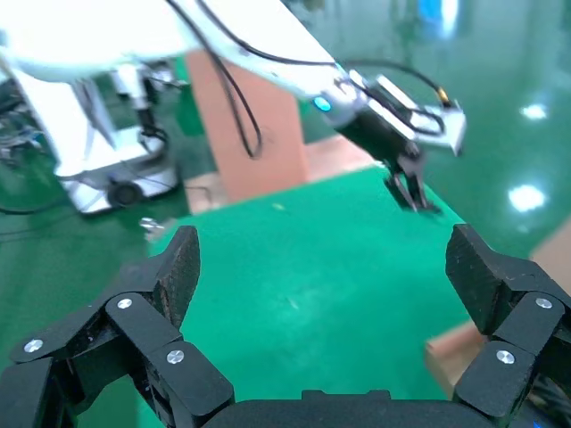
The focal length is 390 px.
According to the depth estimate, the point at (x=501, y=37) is 2.40 metres from the camera.
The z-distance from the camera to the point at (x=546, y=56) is 2.11 metres.
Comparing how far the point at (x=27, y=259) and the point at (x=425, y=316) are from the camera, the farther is the point at (x=27, y=259).
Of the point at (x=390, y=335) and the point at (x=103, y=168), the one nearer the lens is the point at (x=390, y=335).
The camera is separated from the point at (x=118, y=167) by 1.64 metres.
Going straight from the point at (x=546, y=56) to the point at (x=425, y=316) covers 2.27 metres.
